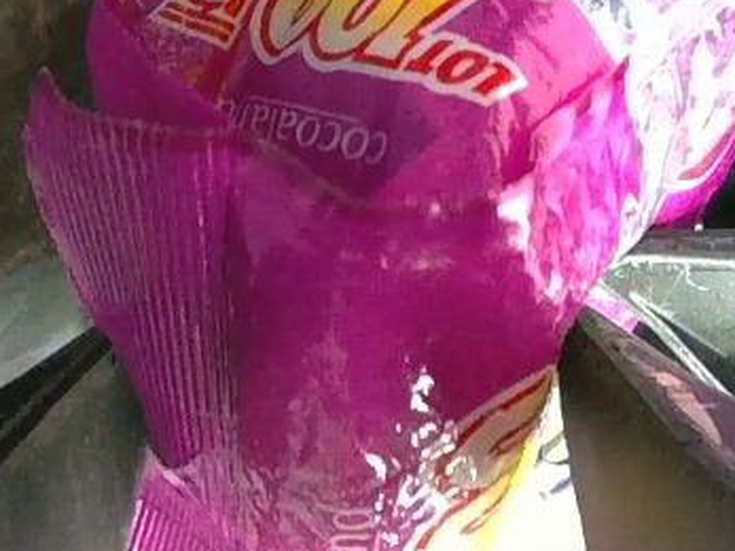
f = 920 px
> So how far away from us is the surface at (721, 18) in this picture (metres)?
The depth is 0.145 metres.
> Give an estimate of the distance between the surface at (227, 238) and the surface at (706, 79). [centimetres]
It comes to 8.8 centimetres.
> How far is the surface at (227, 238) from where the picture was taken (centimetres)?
Estimated at 10.0 centimetres.
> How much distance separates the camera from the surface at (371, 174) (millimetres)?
It's 92 millimetres away.
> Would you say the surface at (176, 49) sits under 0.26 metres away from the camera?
yes
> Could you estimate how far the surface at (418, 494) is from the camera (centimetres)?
Approximately 11.6 centimetres.
